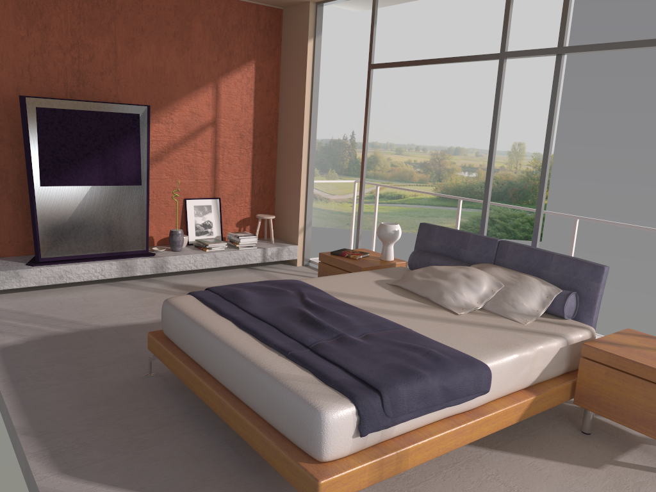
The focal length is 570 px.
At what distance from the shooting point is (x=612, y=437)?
3.40 m

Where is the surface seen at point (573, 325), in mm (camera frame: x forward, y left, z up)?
(3639, -1574, -511)

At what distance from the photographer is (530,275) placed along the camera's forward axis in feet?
13.1

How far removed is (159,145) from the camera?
6.43m

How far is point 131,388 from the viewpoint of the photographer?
366cm

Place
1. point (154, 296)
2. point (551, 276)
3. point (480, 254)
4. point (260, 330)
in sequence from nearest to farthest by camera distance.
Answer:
point (260, 330)
point (551, 276)
point (480, 254)
point (154, 296)

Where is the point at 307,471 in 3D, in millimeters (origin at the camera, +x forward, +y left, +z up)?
(2370, 87, -939)

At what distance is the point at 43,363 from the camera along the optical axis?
3952 millimetres

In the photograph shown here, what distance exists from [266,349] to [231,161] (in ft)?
14.5

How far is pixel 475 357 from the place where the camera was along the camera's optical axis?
302 cm

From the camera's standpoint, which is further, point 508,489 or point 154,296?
point 154,296

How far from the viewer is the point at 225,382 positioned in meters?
3.01

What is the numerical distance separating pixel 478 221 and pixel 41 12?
20.6 metres

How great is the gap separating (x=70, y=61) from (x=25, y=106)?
0.78 metres

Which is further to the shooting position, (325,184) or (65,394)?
(325,184)

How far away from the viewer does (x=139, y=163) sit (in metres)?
5.90

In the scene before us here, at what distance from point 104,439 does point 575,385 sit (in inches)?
108

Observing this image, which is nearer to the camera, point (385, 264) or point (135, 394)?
point (135, 394)

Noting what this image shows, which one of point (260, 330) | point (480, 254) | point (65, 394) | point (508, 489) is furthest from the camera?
point (480, 254)

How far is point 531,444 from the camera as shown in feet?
10.7

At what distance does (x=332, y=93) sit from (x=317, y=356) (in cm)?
2140

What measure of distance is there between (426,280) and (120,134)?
139 inches

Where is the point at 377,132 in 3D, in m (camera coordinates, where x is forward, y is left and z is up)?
(23.39, -2.04, 4.68)
